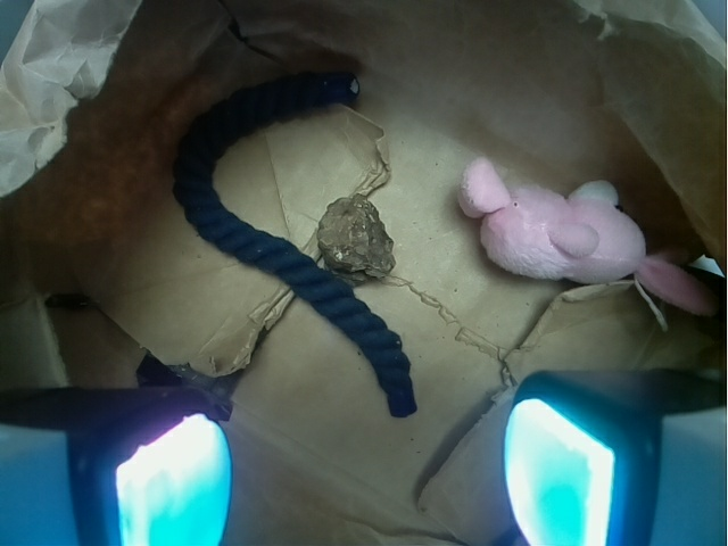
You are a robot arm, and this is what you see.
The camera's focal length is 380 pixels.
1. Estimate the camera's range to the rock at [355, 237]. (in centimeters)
Looks like 16 centimeters.
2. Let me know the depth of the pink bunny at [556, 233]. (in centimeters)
I'd say 13 centimeters.
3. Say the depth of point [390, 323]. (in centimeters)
Close to 17 centimeters.
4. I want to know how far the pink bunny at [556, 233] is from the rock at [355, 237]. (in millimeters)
I'd say 76 millimeters.
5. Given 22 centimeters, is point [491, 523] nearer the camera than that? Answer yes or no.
yes
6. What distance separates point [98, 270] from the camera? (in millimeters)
Maybe 191 millimeters.
